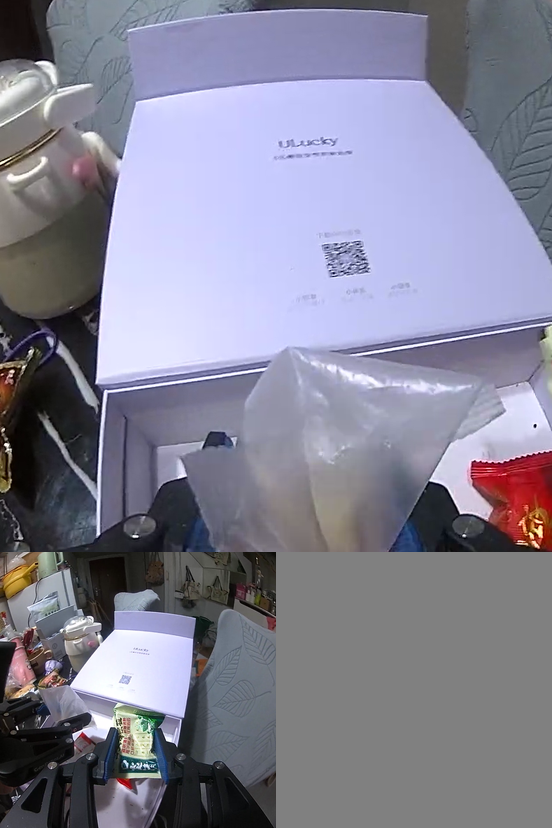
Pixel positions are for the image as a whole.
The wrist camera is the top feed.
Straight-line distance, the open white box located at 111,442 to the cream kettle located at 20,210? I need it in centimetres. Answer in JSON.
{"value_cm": 13.5}
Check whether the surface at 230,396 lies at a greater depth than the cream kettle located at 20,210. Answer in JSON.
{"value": false}
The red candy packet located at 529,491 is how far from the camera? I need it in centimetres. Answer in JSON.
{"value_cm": 14.2}
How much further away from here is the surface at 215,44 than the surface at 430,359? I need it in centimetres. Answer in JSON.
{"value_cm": 9.8}
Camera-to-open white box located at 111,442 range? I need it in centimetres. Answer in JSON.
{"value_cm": 15.1}
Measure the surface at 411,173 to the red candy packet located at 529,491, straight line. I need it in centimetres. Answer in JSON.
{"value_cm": 17.5}
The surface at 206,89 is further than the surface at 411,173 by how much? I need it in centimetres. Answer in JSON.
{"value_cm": 6.2}
